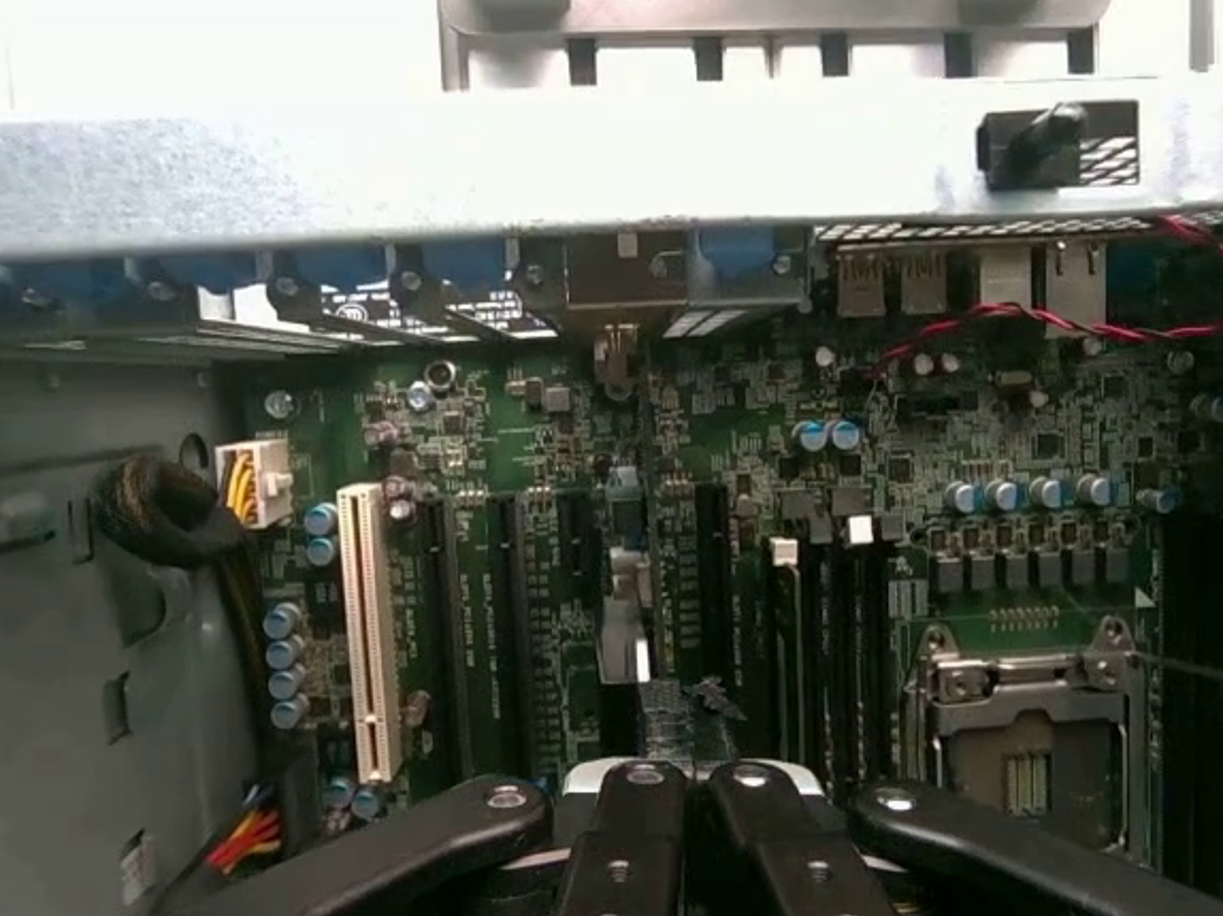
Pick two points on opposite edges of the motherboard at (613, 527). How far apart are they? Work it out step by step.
Real span ≈ 26.5 cm
Edges: (291, 515), (1162, 550)
Span in pixels = √((1162 − 291)² + (550 − 515)²) = 872 px
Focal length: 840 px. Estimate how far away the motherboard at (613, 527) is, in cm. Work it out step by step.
Depth = focal length × real span / span in pixels = 840 × 26.5 / 872 = 25.5 cm
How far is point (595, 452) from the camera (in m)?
0.25
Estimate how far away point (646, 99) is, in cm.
9.7
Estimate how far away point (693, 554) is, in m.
0.25
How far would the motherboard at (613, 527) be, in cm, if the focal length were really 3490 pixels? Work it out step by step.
Depth = focal length × real span / span in pixels = 3490 × 26.5 / 872 = 106.1 cm
